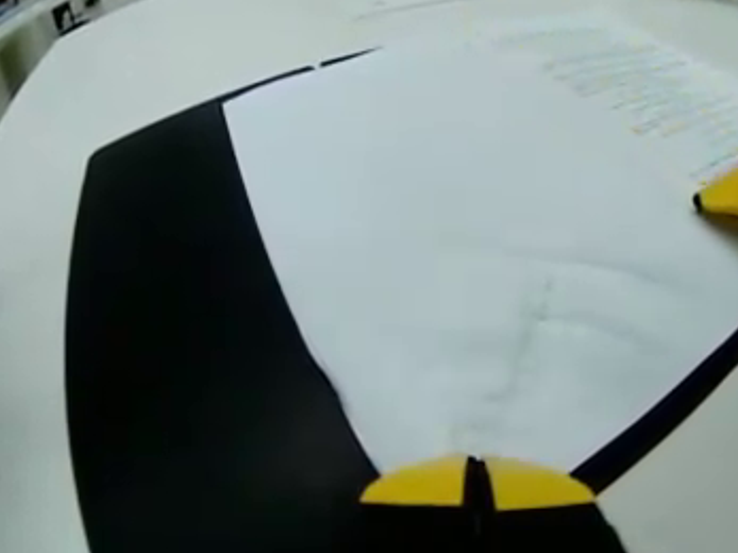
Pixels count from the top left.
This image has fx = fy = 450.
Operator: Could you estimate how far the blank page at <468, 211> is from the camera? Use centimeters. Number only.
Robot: 18.6
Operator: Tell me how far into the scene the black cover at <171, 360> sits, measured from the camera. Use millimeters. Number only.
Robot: 161
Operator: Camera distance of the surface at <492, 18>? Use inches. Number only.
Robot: 14.4
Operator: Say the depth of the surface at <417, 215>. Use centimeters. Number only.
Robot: 18.9
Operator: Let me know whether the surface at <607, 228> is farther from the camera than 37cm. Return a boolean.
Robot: false
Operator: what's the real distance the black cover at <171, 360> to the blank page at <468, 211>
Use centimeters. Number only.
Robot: 13.7
